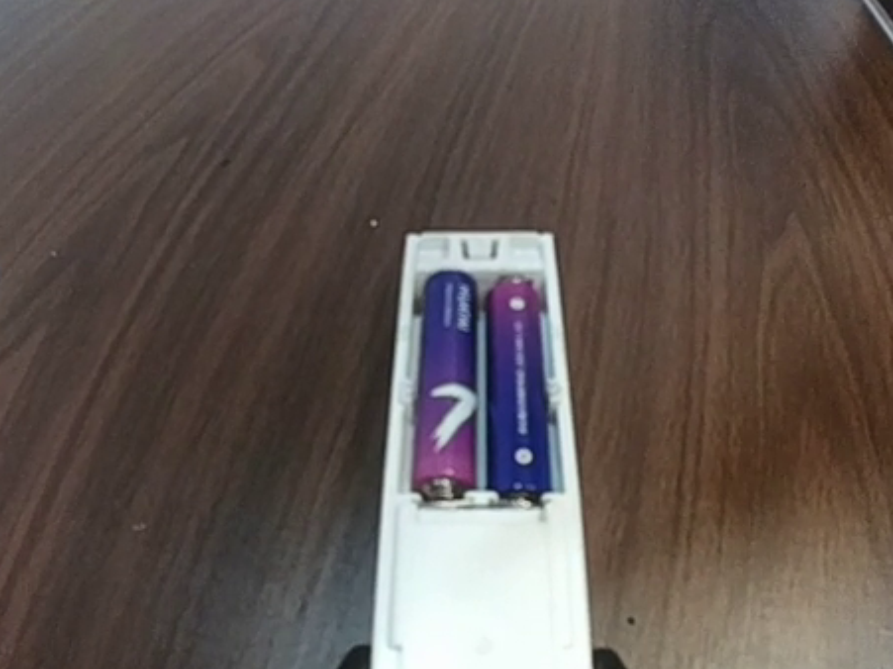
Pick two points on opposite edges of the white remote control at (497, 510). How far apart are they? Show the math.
Real size ≈ 2.9 cm
Endpoints: (381, 510), (581, 510)
Apparent size = 581 - 381 = 200 px
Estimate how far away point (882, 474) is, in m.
0.12
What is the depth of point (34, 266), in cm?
16.0
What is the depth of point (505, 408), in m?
0.10
